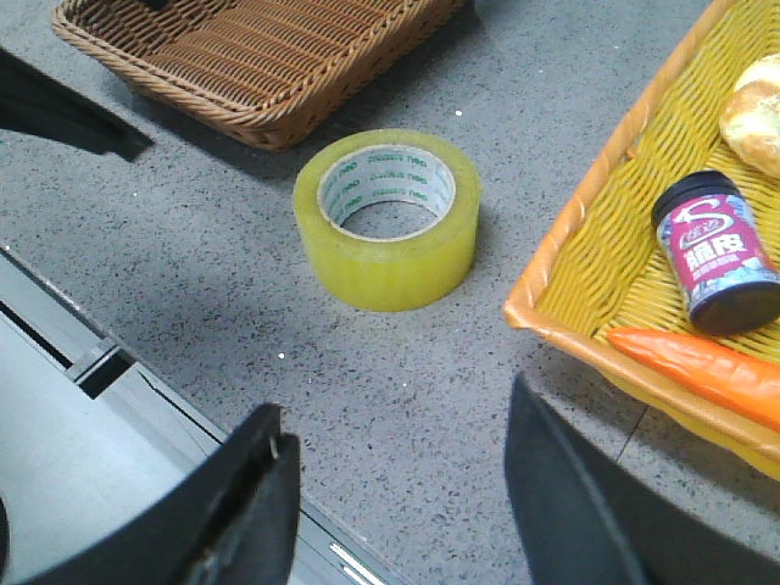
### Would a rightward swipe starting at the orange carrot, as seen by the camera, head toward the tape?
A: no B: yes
A

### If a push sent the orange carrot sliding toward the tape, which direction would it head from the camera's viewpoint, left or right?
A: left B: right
A

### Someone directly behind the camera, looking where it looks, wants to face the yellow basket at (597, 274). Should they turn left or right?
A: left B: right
B

